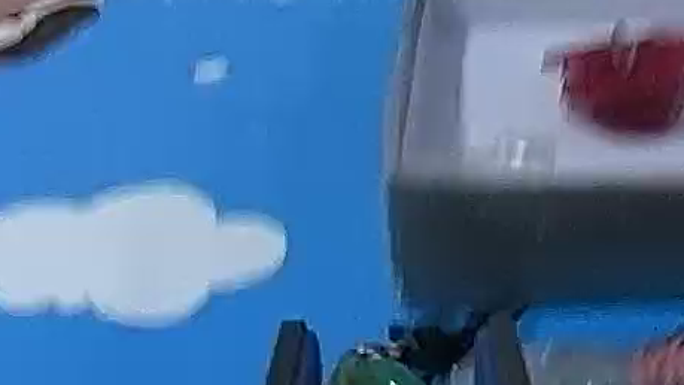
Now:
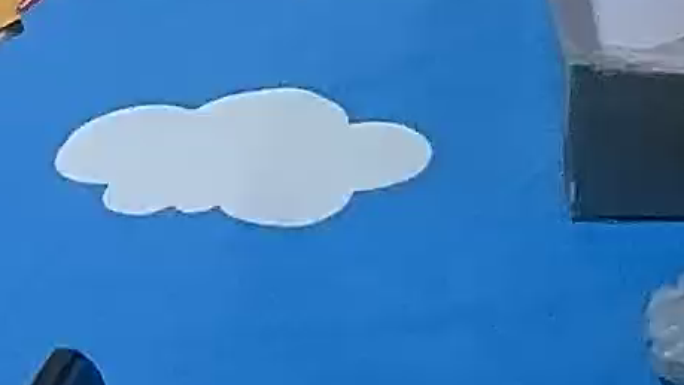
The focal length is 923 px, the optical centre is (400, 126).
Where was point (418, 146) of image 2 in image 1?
[274, 243]
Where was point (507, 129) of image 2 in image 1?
[362, 225]
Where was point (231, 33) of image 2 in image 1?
[125, 131]
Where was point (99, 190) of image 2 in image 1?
out of view
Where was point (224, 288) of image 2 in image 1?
[89, 380]
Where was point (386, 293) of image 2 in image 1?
out of view
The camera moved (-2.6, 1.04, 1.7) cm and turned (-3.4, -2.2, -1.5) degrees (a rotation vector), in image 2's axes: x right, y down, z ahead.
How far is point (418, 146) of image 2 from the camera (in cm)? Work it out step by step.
Match in image 1: (274, 243)
Lens distortion: small
With the camera's turn undone = (274, 243) rotated by (3.4, 2.2, 1.5) degrees = (308, 184)
Shift in x = 308 − 418 = -110 px
Pixels from centre = 308 − 400 = -92 px
Depth = (focal length × move right − pixels from centre × move ahead) / shift = (923 × (-2.6) − (-92) × 1.7) / (-110) = (-2399.8 − (-156.4)) / (-110) = -2243.4 / (-110) = 20.4 cm
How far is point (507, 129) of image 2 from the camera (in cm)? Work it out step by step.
Match in image 1: (362, 225)
Lens distortion: small
With the camera's turn undone = (362, 225) rotated by (3.4, 2.2, 1.5) degrees = (396, 169)
Shift in x = 396 − 507 = -111 px
Pixels from centre = 396 − 400 = -4 px
Depth = (focal length × move right − pixels from centre × move ahead) / shift = (923 × (-2.6) − (-4) × 1.7) / (-111) = (-2399.8 − (-6.8)) / (-111) = -2393 / (-111) = 21.6 cm
